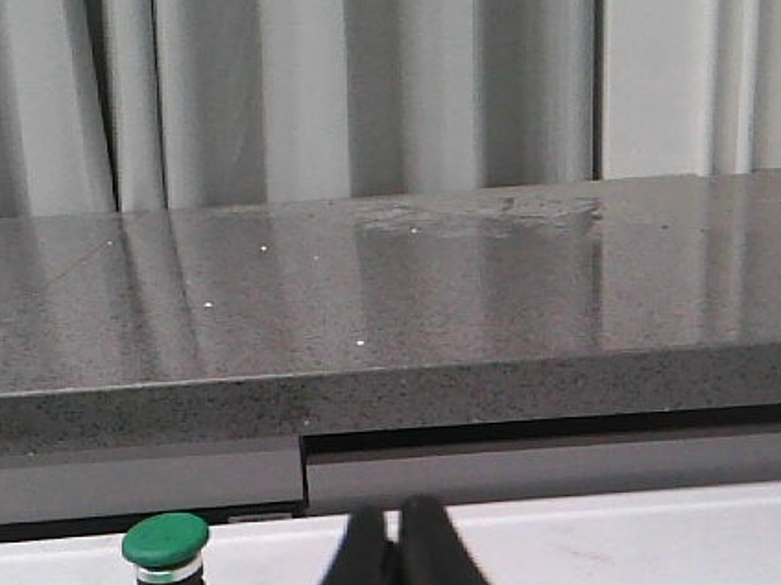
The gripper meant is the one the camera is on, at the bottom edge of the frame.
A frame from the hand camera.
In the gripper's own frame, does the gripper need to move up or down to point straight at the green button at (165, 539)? down
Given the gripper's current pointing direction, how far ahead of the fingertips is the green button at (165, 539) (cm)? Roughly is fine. 24 centimetres
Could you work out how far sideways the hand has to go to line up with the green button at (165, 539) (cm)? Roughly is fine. left by 10 centimetres
